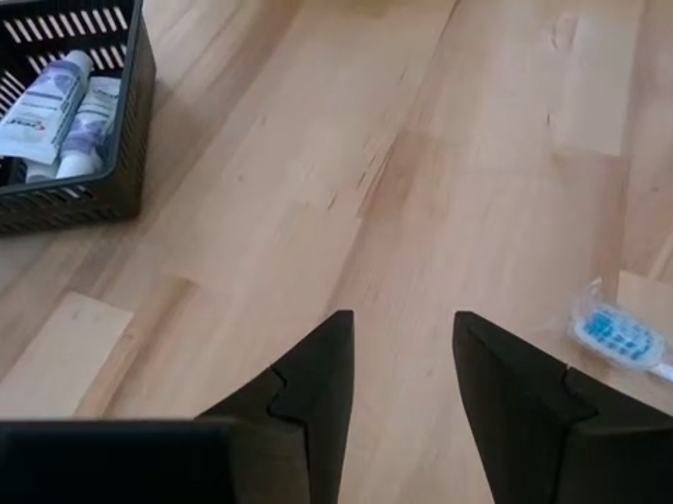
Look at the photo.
Which side of the white toothpaste tube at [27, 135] is its far side from the gripper, right or left, as the camera sees it? Left
Suppose the white toothpaste tube is slid to the left in the camera's view while the gripper stays still. Relative to the gripper, is the white toothpaste tube moving toward it or away from it? Away from it
